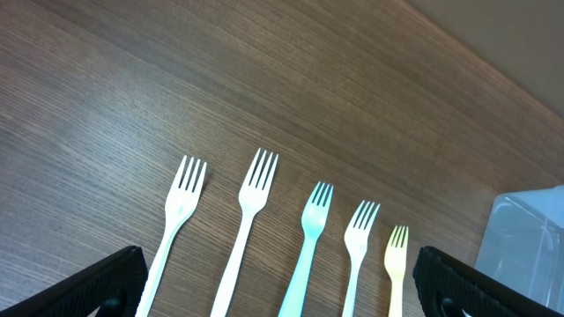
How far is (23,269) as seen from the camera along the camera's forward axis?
0.222 meters

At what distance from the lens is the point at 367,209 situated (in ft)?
1.014

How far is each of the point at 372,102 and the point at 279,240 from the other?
192 millimetres

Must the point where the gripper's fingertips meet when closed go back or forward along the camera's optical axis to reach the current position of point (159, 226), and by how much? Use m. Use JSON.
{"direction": "forward", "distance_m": 0.158}

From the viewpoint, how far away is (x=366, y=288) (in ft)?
0.961

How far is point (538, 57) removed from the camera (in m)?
0.372

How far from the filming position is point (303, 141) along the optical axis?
306mm

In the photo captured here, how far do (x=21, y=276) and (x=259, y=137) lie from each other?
0.738ft

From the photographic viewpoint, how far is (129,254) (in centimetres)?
8.6

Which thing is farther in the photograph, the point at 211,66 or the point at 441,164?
the point at 441,164

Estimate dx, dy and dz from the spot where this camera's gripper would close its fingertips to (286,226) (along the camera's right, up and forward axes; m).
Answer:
(0.005, -0.033, 0.189)

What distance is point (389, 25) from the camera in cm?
36.9

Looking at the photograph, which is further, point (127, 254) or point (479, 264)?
point (479, 264)

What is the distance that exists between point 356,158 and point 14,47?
1.119 ft

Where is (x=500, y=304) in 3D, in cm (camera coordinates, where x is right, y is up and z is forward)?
(4.6, -3.0, 5.9)

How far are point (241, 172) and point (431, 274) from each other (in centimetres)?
21.6

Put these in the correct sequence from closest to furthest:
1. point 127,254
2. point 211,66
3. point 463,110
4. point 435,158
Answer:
point 127,254
point 211,66
point 435,158
point 463,110

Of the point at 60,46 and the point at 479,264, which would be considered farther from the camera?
the point at 479,264

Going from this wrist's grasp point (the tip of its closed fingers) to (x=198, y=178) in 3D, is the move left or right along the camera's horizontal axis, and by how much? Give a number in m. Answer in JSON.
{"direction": "left", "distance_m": 0.078}

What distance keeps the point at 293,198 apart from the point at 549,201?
296mm

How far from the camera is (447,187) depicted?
344 millimetres

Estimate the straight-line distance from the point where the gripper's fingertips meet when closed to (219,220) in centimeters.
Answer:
18.4

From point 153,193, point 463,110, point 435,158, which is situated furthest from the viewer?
point 463,110

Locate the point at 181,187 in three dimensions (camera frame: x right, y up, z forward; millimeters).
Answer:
(-93, -25, 263)

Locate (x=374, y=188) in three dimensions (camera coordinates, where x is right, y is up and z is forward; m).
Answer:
(0.102, -0.033, 0.317)

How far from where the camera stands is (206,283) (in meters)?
0.255

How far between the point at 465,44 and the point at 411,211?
259 millimetres
